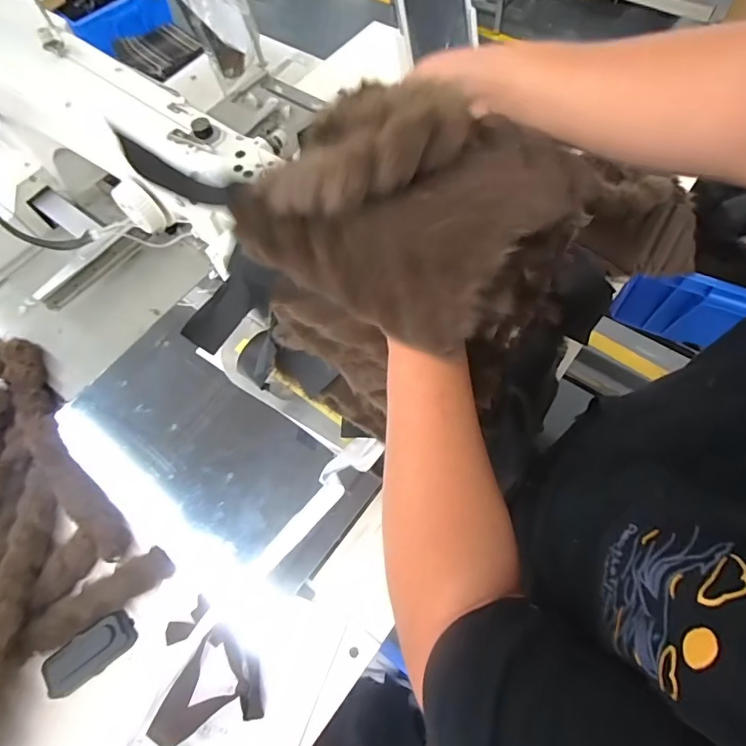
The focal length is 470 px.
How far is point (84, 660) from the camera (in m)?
0.568
